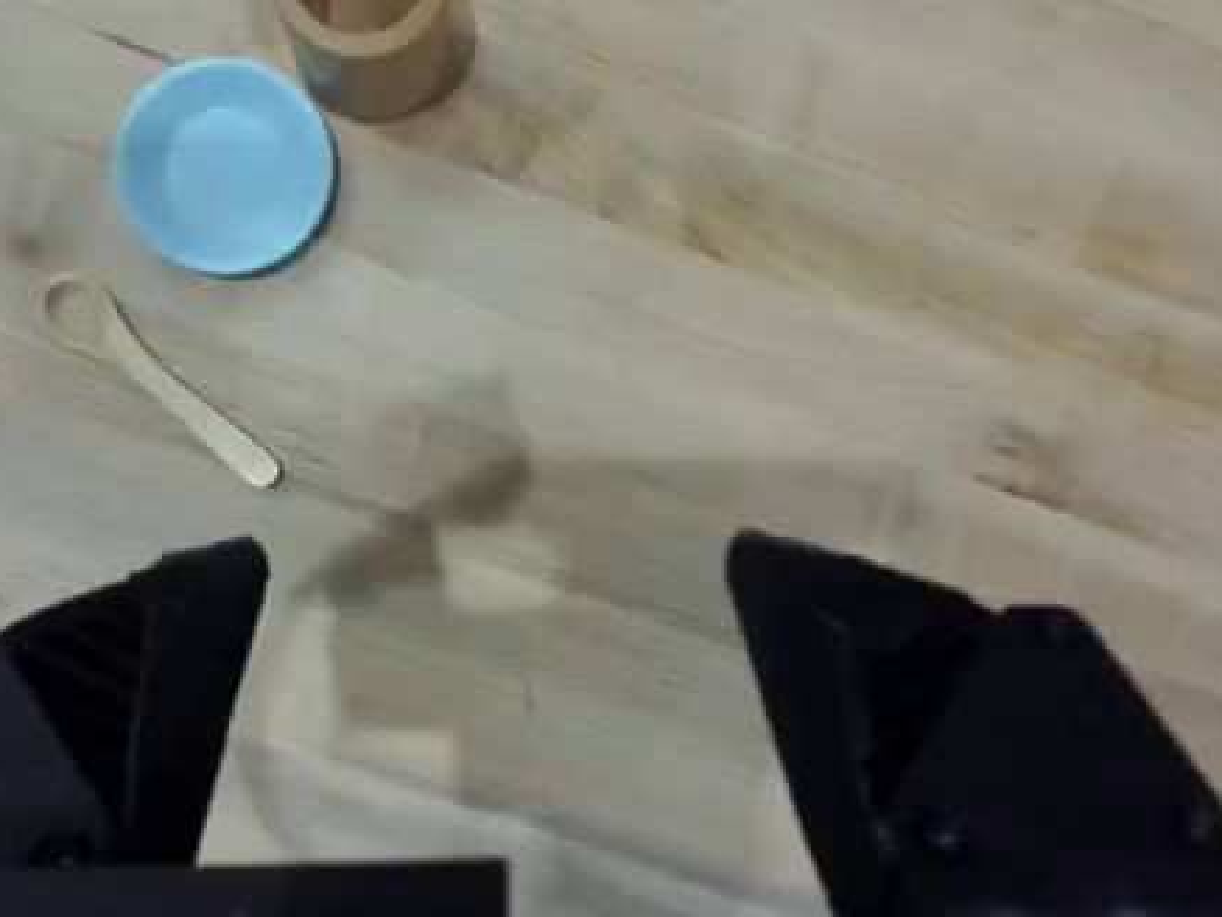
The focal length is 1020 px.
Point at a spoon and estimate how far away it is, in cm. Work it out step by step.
Pixel: (155, 378)
Edge pixels: (49, 277), (261, 489)
Size in pixels = sqrt((261 - 49)**2 + (489 - 277)**2) = 300 px
Real size ~ 11.2 cm
Depth = focal length * real size / size in pixels = 1020 * 11.2 / 300 = 38.1 cm
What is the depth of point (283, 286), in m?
0.39
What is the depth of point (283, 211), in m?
0.38
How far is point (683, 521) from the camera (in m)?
0.39
